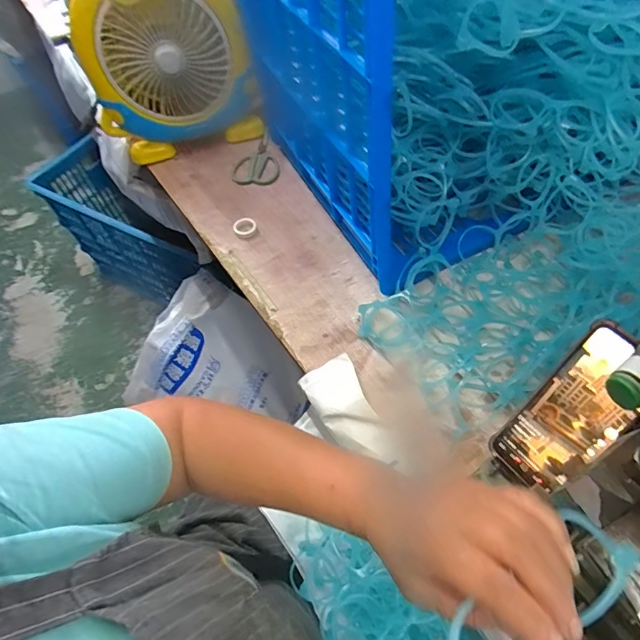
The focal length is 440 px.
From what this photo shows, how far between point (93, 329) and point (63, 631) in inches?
58.05

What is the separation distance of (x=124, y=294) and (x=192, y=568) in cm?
152.5

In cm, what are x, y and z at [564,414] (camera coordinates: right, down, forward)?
(21.6, 8.4, 36.7)

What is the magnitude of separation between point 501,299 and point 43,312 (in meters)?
1.599

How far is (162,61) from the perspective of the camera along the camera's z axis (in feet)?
2.315

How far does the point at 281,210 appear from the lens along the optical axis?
72.1cm

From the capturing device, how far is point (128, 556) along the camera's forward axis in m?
0.257

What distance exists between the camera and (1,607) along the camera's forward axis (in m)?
0.200

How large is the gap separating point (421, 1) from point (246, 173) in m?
0.402

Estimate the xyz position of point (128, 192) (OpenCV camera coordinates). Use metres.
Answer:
(-0.378, -0.253, 0.939)

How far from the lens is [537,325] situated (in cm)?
53.3

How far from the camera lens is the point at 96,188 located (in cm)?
162.0

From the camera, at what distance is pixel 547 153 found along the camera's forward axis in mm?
531

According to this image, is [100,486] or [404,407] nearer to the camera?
[100,486]

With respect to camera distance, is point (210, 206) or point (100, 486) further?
point (210, 206)

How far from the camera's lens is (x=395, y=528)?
0.816ft

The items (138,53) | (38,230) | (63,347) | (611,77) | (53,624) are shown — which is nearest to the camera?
(53,624)

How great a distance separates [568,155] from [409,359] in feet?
1.049

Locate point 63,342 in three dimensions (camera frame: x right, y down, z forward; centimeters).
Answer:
(-83.3, 8.0, 153.8)

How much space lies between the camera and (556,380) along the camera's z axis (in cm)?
36.8

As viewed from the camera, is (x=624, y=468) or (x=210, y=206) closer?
(x=624, y=468)

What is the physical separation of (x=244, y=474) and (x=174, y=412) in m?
0.078

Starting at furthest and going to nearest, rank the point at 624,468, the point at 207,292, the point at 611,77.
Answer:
the point at 207,292 > the point at 611,77 > the point at 624,468
